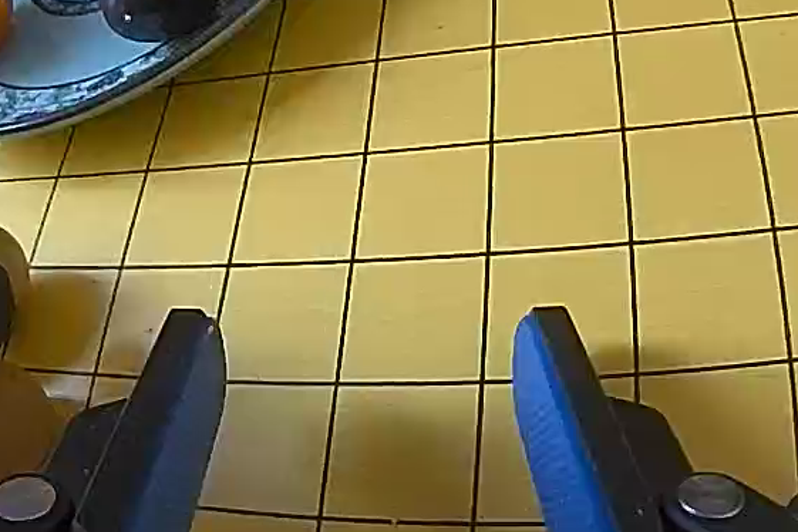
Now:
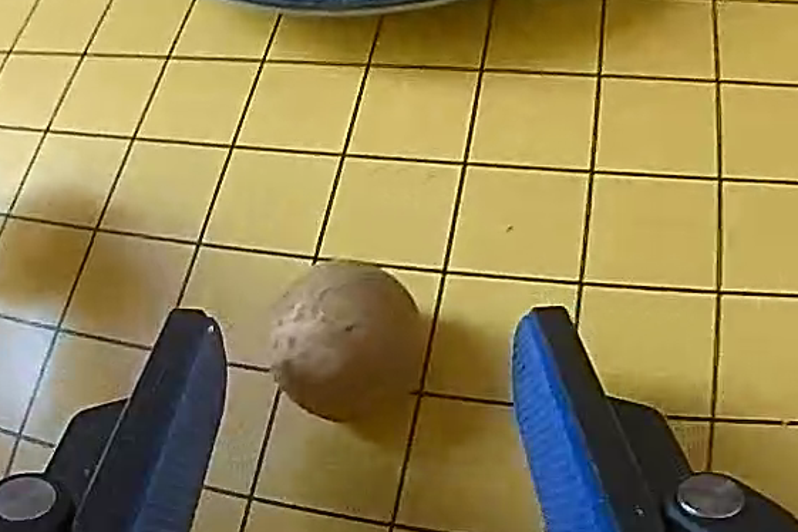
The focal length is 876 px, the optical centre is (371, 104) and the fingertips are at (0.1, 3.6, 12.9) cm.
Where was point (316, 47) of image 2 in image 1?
[25, 164]
